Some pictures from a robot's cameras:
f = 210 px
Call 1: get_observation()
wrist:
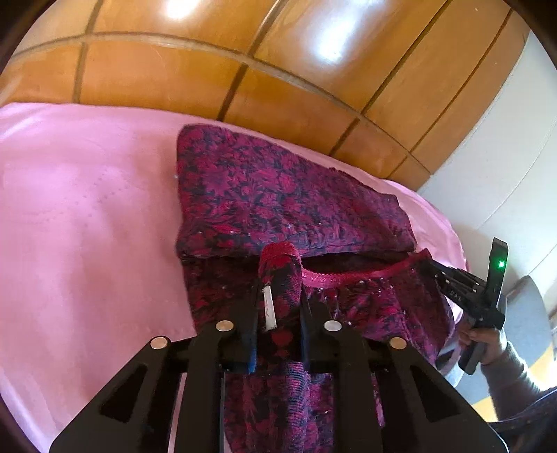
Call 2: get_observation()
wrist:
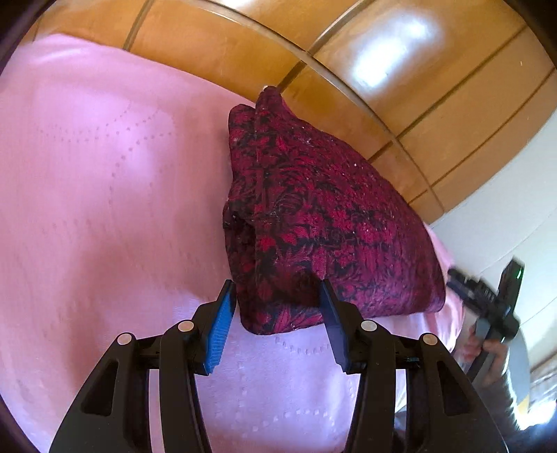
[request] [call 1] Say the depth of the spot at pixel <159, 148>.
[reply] approximately 252 mm
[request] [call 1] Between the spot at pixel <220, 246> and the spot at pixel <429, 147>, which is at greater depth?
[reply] the spot at pixel <429, 147>
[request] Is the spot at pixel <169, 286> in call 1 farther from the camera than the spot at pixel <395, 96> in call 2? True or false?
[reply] false
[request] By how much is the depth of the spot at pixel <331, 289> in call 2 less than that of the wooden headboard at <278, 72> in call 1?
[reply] 255 mm
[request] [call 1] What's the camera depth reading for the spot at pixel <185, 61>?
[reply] approximately 280 mm
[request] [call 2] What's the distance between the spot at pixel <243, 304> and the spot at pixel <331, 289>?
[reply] approximately 57 mm
